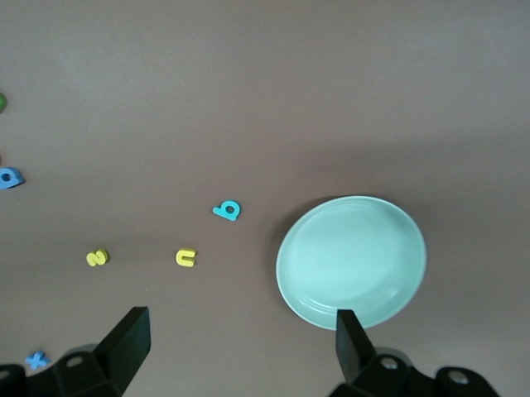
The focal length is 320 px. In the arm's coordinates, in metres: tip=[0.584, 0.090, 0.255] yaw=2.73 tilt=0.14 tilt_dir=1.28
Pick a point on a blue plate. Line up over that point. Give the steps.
Blue plate: pixel (354, 254)
Going straight down, the gripper lands at: (252, 194)
Offset right in the image ~ 0.137 m
Offset up in the image ~ -0.087 m
Image right, in the arm's axes = (cos(yaw), sin(yaw)) = (cos(2.73), sin(2.73)) = (-0.916, 0.400)
Image up, in the arm's axes = (-sin(yaw), cos(yaw)) = (-0.400, -0.916)
Move = offset right * image right + offset up * image up = 0.137 * (-0.916, 0.400) + (-0.087) * (-0.400, -0.916) = (-0.091, 0.134) m
Goal = tip + move = (0.584, 0.090) + (-0.091, 0.134) = (0.493, 0.224) m
Distance to move = sqrt((-0.091)**2 + 0.134**2) = 0.162 m
Already lined up (within 0.02 m)? 0.162 >= 0.02, so no
